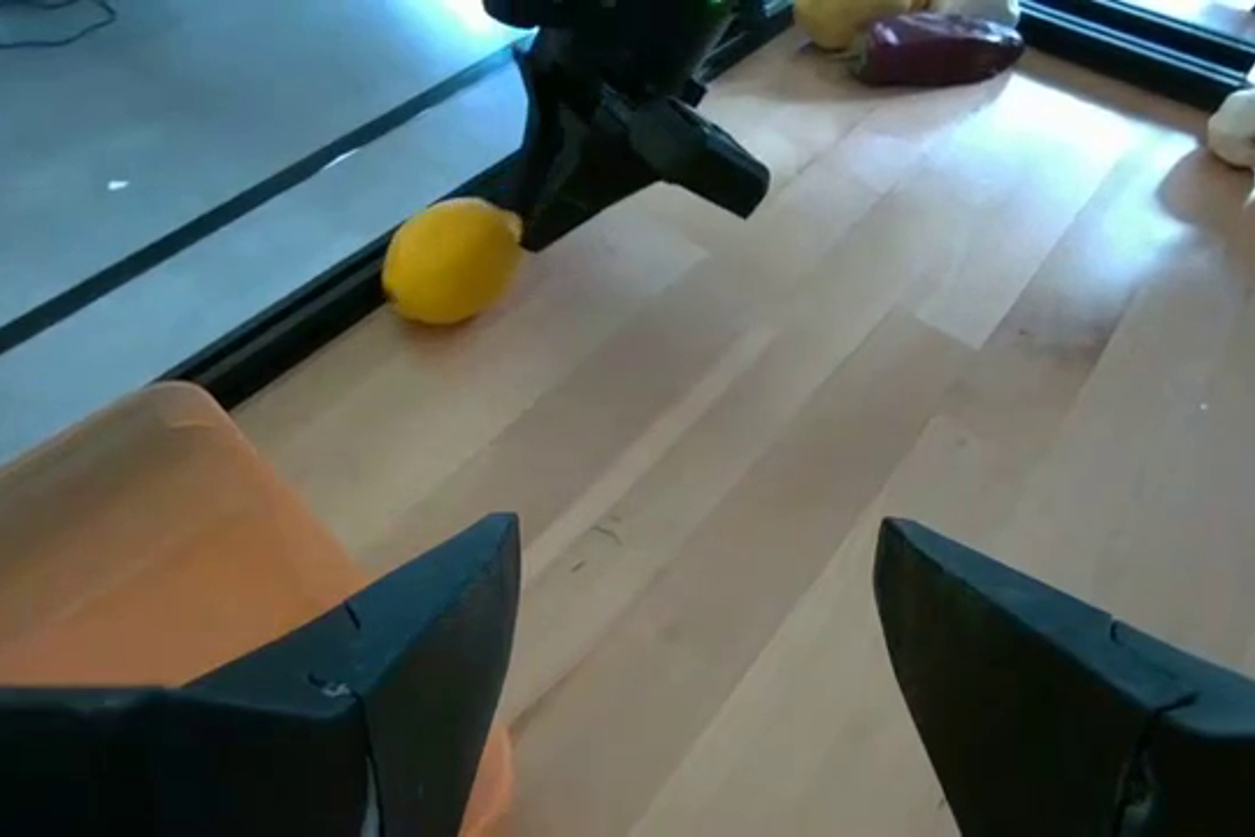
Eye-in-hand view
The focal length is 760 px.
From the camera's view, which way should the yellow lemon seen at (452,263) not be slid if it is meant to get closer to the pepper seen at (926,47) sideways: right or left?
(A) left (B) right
A
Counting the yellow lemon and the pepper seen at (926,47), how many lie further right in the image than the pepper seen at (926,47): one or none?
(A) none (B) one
A
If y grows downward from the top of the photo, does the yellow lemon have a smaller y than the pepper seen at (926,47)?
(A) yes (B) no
B
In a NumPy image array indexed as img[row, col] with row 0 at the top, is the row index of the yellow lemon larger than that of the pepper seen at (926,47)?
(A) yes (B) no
A
